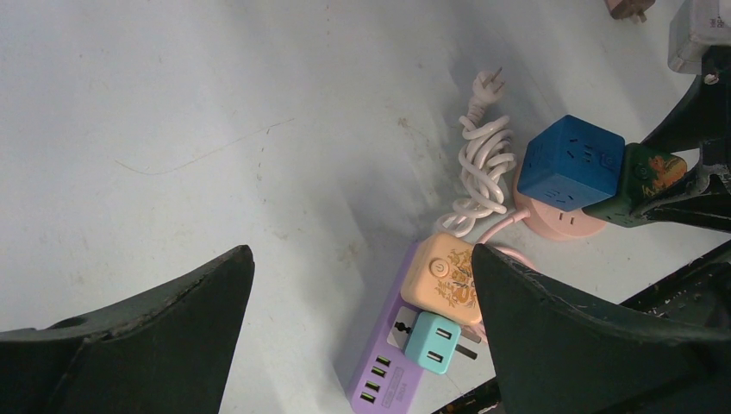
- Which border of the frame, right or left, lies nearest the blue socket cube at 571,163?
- Right
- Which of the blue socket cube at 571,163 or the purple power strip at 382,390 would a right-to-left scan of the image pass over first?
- The blue socket cube
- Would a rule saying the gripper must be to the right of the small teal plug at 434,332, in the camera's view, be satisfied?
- No
